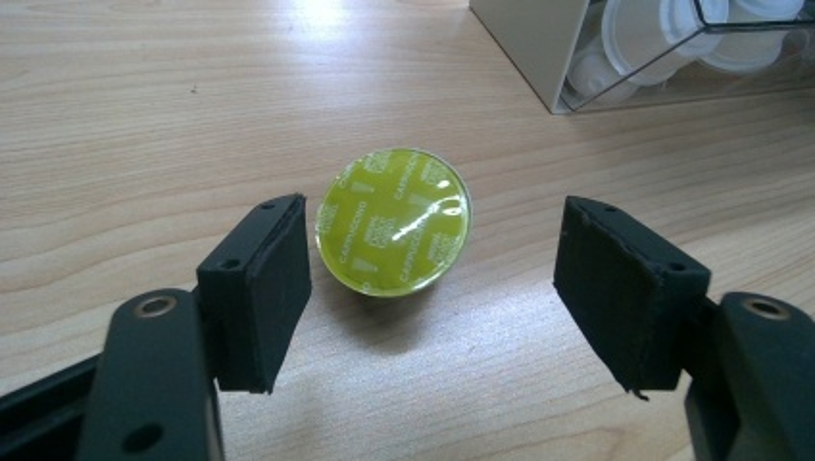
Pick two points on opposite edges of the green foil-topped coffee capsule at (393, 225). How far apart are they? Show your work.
True span ≈ 4.7 cm
Opposite edges: (393, 150), (393, 296)
Span in pixels = 296 - 150 = 146 px
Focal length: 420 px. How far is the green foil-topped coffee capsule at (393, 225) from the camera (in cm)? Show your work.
Depth = focal length × true span / span in pixels = 420 × 4.7 / 146 = 13.5 cm
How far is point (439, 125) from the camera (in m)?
0.223
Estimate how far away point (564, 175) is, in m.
0.214
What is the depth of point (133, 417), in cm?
4.9
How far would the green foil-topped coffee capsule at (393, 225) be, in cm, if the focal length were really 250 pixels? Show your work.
Depth = focal length × true span / span in pixels = 250 × 4.7 / 146 = 8.0 cm
